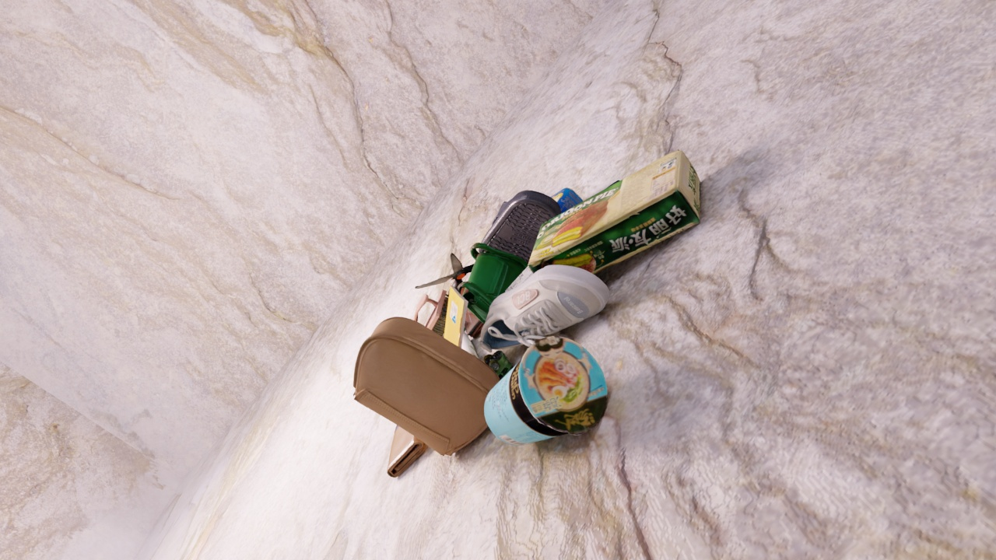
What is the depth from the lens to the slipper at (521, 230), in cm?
123.6
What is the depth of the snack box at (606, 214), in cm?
98.1
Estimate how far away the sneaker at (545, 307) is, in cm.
98.6
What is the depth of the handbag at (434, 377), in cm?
99.5
